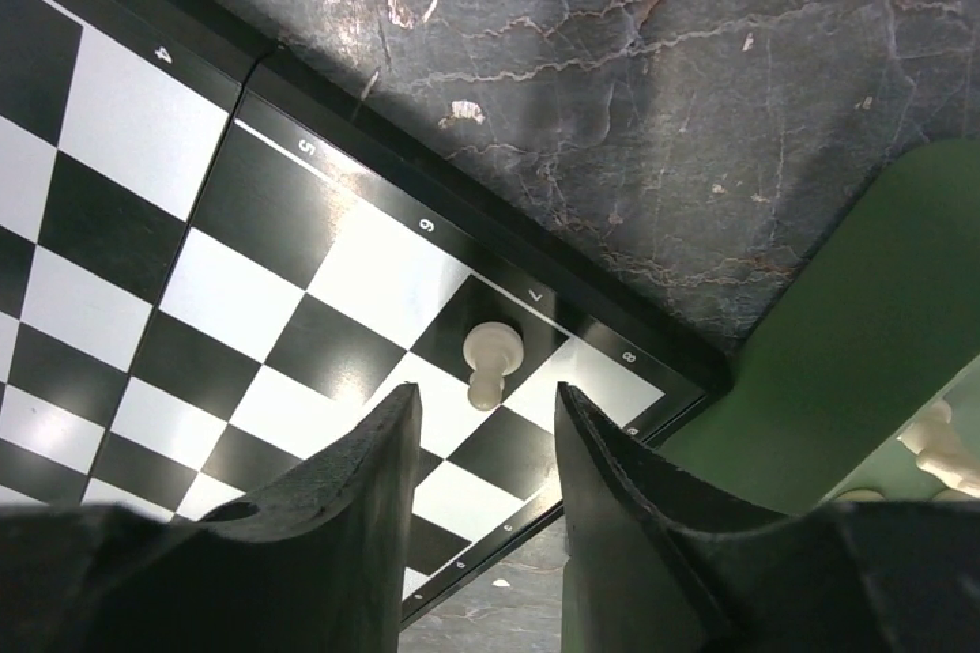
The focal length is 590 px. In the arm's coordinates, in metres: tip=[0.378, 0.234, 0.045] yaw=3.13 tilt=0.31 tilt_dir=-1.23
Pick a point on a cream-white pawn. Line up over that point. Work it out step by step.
Cream-white pawn: at (494, 347)
Going straight down, the gripper lands at: (486, 397)
Gap right in the picture ≈ 0.001 m
Gap up in the picture ≈ 0.010 m
Picture right, in the arm's axes = (cos(yaw), sin(yaw)) = (cos(3.13), sin(3.13)) = (-1.000, 0.012)
Picture up, in the arm's axes = (-sin(yaw), cos(yaw)) = (-0.012, -1.000)
Move = gap right × picture right + gap up × picture up = 0.001 × (-1.000, 0.012) + 0.010 × (-0.012, -1.000) = (-0.001, -0.010) m
New position = tip + move = (0.378, 0.234) + (-0.001, -0.010) = (0.377, 0.224) m
Length of the move = √((-0.001)² + (-0.010)²) = 0.010 m
Lined up already (within 0.02 m)? 0.010 < 0.02, so yes
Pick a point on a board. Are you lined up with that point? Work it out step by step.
Board: at (193, 279)
Going straight down, the gripper lands at: (486, 397)
Gap right in the picture ≈ -0.079 m
Gap up in the picture ≈ 0.022 m
Picture right, in the arm's axes = (cos(yaw), sin(yaw)) = (cos(3.13), sin(3.13)) = (-1.000, 0.012)
Picture up, in the arm's axes = (-sin(yaw), cos(yaw)) = (-0.012, -1.000)
Move = gap right × picture right + gap up × picture up = -0.079 × (-1.000, 0.012) + 0.022 × (-0.012, -1.000) = (0.079, -0.023) m
New position = tip + move = (0.378, 0.234) + (0.079, -0.023) = (0.457, 0.211) m
Length of the move = √(0.079² + (-0.023)²) = 0.082 m
Lined up (within 0.02 m)? 0.082 ≥ 0.02, so no
